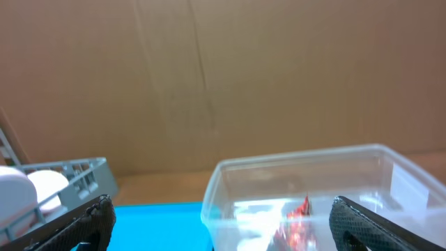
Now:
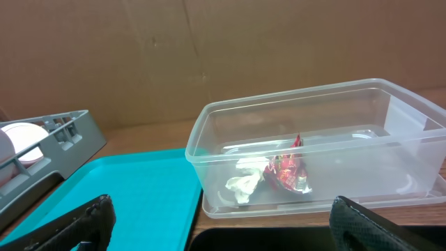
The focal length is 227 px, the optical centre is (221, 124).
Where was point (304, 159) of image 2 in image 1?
[313, 224]
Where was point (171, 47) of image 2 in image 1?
[187, 104]
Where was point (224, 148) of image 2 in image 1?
[235, 205]
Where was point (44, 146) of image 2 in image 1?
[64, 195]
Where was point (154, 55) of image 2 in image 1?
[171, 110]
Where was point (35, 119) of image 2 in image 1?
[56, 165]
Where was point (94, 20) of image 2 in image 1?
[121, 79]
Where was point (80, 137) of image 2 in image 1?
[96, 185]
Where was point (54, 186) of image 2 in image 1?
hidden
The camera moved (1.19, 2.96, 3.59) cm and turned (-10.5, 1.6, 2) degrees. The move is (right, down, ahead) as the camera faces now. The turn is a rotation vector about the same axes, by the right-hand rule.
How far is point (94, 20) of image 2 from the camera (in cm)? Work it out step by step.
Match in image 1: (121, 79)
Lens distortion: small
With the camera's turn undone = (121, 79) rotated by (10.5, -1.6, -2) degrees = (105, 37)
Shift in y = 37 - 20 = 17 px
Pixels from centre = 37 - 124 = -87 px
Depth = (focal length * move down - pixels from centre * move ahead) / shift = (227 * 2.96 - (-87) * 3.59) / 17 = (671.92 - (-312.33)) / 17 = 984.25 / 17 = 57.9 cm
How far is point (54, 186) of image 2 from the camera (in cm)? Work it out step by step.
Match in image 1: hidden, so can't triangulate
Depth by eye: about 47.9 cm
